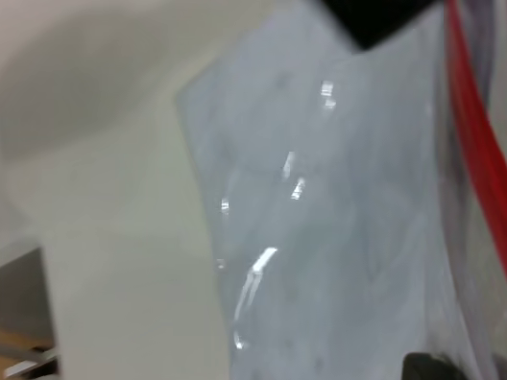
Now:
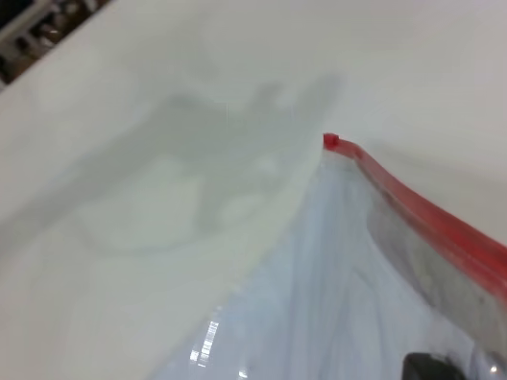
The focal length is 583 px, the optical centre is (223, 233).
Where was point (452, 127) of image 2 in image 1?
out of view
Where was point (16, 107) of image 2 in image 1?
out of view
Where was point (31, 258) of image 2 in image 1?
[151, 100]
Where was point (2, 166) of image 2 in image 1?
out of view
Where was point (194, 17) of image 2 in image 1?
out of view
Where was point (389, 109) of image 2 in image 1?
out of view
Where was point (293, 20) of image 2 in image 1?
out of view
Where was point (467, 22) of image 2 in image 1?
out of view
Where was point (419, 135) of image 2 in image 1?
out of view
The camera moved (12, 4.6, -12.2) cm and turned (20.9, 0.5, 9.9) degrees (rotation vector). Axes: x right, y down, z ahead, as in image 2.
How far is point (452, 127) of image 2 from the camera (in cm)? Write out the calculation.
In image 1: out of view, so can't triangulate
Depth by eye ≈ 37.2 cm
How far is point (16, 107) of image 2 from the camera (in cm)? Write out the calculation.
In image 1: out of view, so can't triangulate
Depth by eye ≈ 72.3 cm
